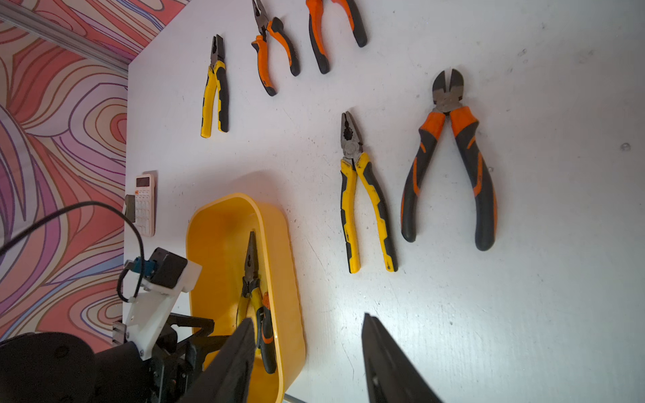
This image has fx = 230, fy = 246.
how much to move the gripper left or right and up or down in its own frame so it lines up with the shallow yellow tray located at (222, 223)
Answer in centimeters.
Left by 15.5 cm; down by 11.2 cm
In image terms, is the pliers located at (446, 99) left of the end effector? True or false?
False
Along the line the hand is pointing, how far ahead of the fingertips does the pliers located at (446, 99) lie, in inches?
Roughly 6.8 in
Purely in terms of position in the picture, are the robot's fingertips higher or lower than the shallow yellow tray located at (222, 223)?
Lower
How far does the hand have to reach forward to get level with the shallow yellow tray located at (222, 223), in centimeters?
Roughly 26.0 cm
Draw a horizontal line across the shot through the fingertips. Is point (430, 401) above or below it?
Below
